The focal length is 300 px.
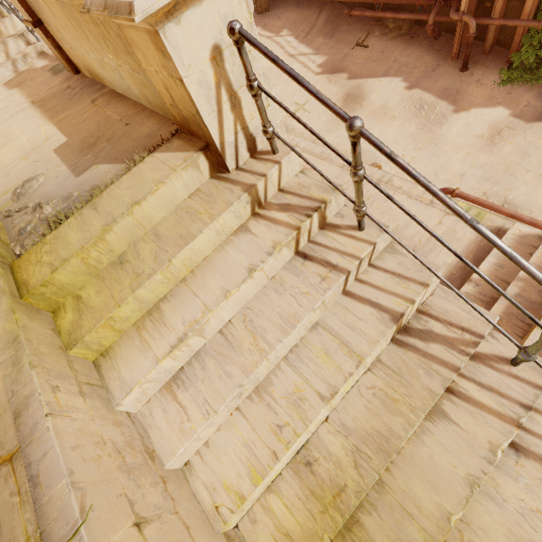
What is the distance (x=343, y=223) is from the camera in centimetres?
258

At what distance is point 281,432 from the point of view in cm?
208

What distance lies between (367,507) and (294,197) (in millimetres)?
2381

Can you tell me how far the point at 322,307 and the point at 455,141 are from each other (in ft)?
28.3

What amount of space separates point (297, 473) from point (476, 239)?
16.2ft

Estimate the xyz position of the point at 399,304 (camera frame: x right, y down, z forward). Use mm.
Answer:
(978, 253, 2282)

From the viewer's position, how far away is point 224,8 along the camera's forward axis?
192 cm

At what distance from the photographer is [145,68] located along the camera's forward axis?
2332 millimetres

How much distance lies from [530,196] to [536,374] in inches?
278

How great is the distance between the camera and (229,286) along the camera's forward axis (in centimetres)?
232

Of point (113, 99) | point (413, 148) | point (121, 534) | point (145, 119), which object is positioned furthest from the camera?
point (413, 148)

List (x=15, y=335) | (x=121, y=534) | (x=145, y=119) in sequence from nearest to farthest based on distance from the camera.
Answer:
(x=121, y=534)
(x=15, y=335)
(x=145, y=119)

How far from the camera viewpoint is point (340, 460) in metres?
2.11

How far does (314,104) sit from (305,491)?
10.9m

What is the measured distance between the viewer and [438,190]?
1.62 metres

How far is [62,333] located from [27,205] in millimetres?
1703

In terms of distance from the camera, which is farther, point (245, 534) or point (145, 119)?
point (145, 119)

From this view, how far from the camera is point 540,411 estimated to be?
2.27m

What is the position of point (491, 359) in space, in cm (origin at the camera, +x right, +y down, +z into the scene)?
(172, 69, 234)

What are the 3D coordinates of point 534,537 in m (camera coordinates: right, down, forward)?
(1.71, 1.73, 1.97)

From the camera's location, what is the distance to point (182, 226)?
249cm

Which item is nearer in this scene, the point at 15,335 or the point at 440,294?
the point at 15,335

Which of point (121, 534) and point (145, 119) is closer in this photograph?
point (121, 534)
